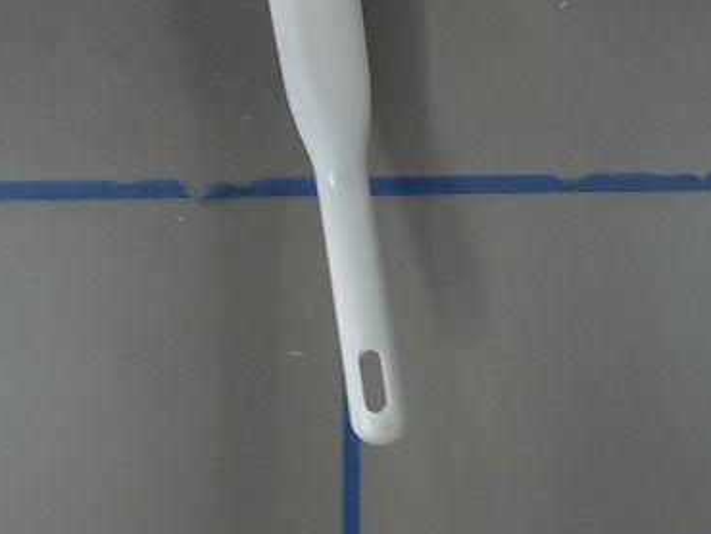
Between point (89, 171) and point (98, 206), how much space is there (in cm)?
1.8

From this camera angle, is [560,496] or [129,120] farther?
[560,496]

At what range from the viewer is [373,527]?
50.7 cm

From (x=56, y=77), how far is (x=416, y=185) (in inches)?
7.31

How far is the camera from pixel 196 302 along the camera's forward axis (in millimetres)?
464

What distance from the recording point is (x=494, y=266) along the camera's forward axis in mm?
471

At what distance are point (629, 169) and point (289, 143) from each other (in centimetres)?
17.7

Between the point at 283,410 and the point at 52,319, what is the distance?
130 mm

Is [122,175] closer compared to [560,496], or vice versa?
[122,175]

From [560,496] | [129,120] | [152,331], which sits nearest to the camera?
[129,120]

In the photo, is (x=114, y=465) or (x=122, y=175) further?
(x=114, y=465)

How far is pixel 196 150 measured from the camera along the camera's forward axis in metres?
0.44

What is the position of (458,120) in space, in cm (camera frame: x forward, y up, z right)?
(44.8, 7.5, 5.2)

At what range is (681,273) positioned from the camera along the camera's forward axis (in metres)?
0.48

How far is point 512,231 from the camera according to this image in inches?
18.36

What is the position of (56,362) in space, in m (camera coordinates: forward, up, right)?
(0.467, -0.050, -0.157)

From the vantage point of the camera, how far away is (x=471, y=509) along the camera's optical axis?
50.8cm

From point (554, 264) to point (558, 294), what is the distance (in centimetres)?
1.7

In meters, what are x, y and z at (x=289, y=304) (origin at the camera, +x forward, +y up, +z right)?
(0.468, -0.020, -0.035)

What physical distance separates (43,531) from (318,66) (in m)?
0.30

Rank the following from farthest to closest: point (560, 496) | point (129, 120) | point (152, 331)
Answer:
point (560, 496)
point (152, 331)
point (129, 120)

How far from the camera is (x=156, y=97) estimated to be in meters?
0.43

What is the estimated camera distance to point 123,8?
16.58 inches
